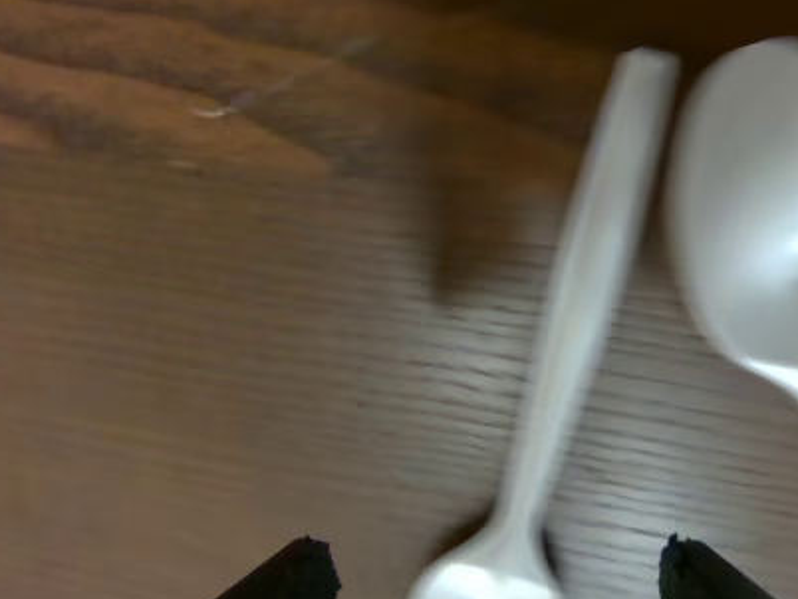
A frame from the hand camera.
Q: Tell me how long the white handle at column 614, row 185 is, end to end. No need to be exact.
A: approx. 10 cm
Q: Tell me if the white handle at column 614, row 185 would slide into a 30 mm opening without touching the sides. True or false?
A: true
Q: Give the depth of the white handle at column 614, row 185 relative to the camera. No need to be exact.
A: approx. 12 cm
